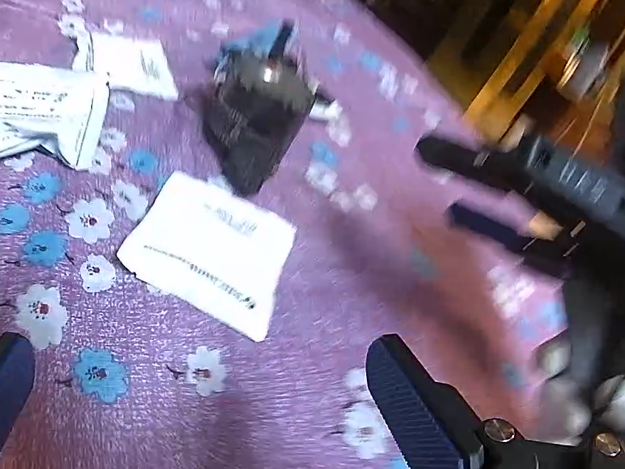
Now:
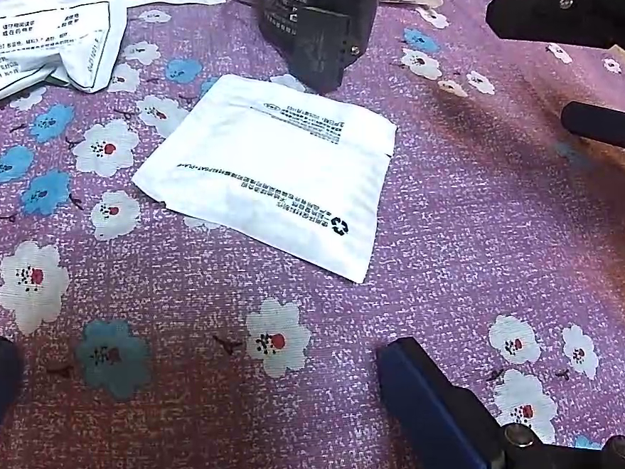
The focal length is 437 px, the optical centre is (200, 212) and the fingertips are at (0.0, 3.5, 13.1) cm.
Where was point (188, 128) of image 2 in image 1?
[151, 217]
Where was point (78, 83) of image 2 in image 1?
[65, 159]
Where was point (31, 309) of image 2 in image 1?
[41, 332]
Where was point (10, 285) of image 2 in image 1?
[24, 313]
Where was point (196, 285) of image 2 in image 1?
[156, 332]
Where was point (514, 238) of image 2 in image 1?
[370, 319]
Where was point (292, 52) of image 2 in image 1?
[226, 160]
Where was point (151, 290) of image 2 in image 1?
[126, 333]
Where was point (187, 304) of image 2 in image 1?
[150, 344]
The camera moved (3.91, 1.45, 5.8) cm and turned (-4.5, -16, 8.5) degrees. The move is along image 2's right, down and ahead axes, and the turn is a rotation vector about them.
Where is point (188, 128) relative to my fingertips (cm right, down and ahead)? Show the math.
Same point in image 1: (151, 217)
Lens distortion: small
With the camera's turn undone = (151, 217) rotated by (4.5, 16, -8.5) degrees = (272, 181)
Disparity in x = 272 - 188 = 84 px
Pixels from centre = 272 - 200 = 72 px
Depth = (focal length × move right - pixels from centre × move ahead) / disparity = (437 × 3.91 - 72 × 5.8) / 84 = (1708.67 - 417.6) / 84 = 1291.07 / 84 = 15.4 cm
Right of the camera = (x - centre x) × depth / focal length = (188 - 200) × 15.4 / 437 = -0.4 cm
Down from the camera = (y - centre y) × depth / focal length = (128 - 212) × 15.4 / 437 = -3.0 cm
From the fingertips = (right, down, depth) - fingertips = (-0.4, -3.0, 15.4) - (0.0, 3.5, 13.1) = (-0.4, -6.5, 2.3) cm
Between the fingers? no
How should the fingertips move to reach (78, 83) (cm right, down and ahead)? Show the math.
Same point in image 1: (65, 159)
Lens distortion: small
With the camera's turn undone = (65, 159) rotated by (4.5, 16, -8.5) degrees = (181, 138)
Disparity in x = 181 - 78 = 103 px
Pixels from centre = 181 - 200 = -19 px
Depth = (focal length × move right - pixels from centre × move ahead) / disparity = (437 × 3.91 - (-19) × 5.8) / 103 = (1708.67 - (-110.2)) / 103 = 1818.87 / 103 = 17.7 cm
Right of the camera ≈ -5.2 cm
Down from the camera ≈ -5.5 cm
From the fingertips = (right, down, depth) - fingertips = (-5.2, -5.5, 17.7) - (0.0, 3.5, 13.1) = (-5.2, -9.0, 4.6) cm
Between the fingers? no
